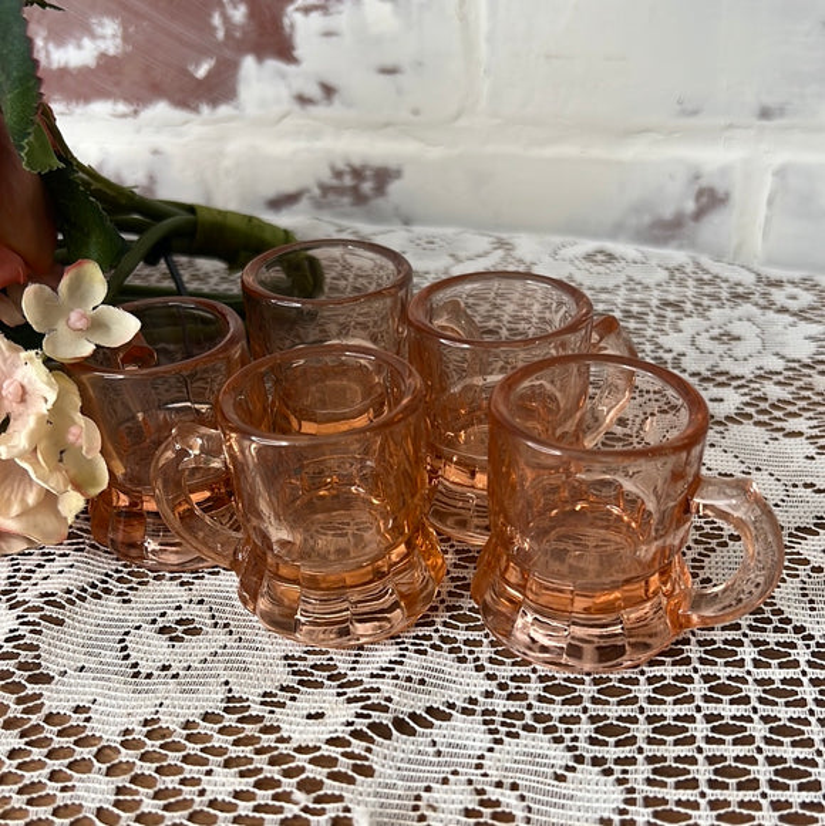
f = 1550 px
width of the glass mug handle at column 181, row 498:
1.5 cm
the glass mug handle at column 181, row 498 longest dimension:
2.8 cm
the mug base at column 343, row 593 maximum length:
3.9 cm
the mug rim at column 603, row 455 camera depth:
27.6 cm
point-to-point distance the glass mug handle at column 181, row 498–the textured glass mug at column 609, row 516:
8.5 cm
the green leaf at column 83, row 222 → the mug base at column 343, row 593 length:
9.6 cm
